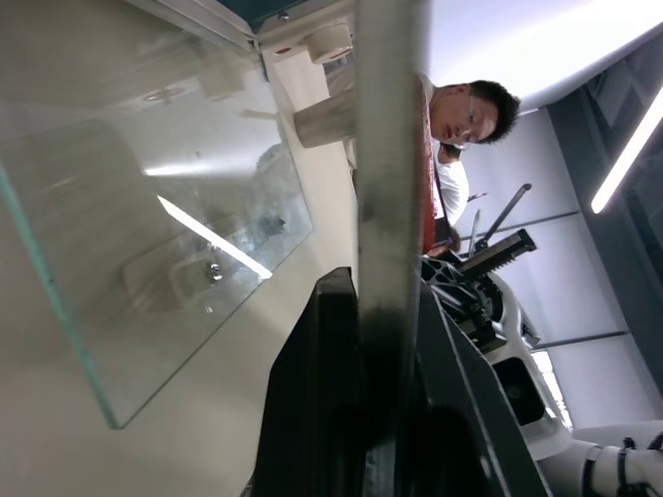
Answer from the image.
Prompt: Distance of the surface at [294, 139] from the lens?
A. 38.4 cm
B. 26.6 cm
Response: A

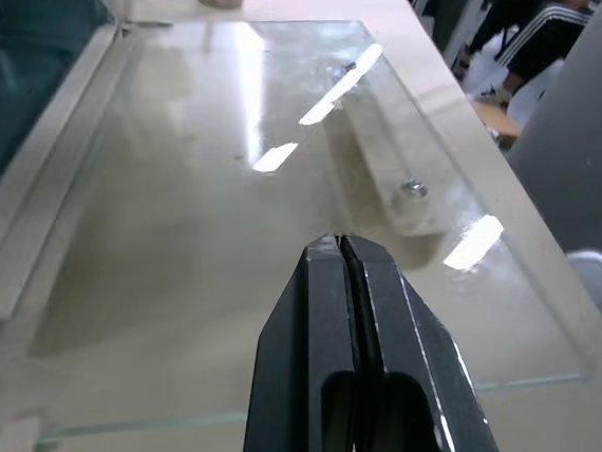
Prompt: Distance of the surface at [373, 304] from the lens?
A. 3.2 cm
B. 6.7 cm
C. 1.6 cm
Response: B

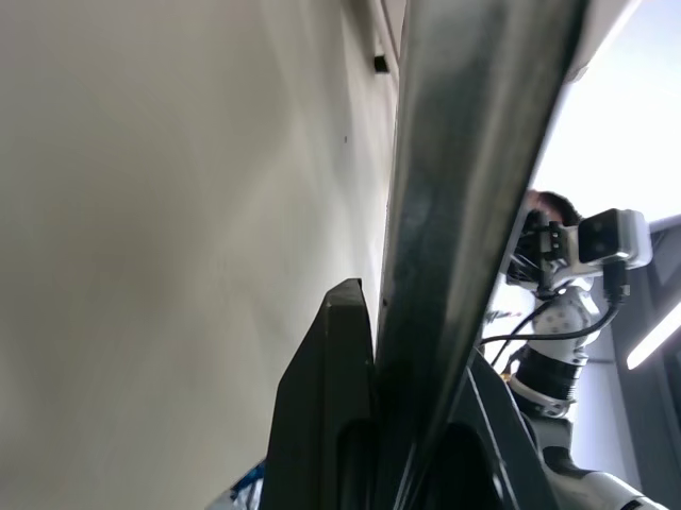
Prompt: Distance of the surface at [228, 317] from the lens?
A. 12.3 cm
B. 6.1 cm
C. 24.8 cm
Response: A

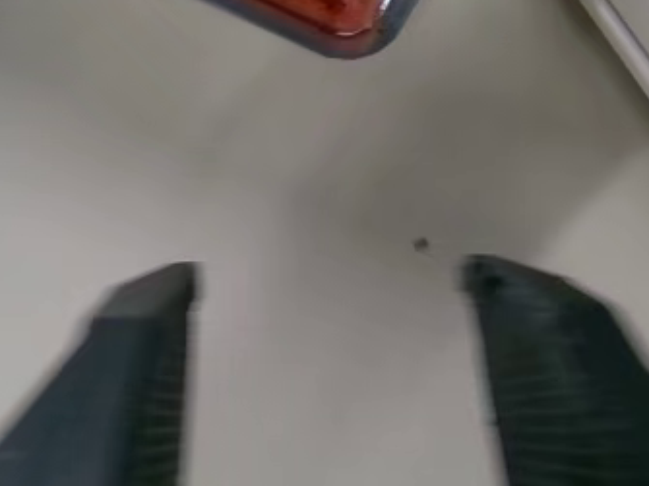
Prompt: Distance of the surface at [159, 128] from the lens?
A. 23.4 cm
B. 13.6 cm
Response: A

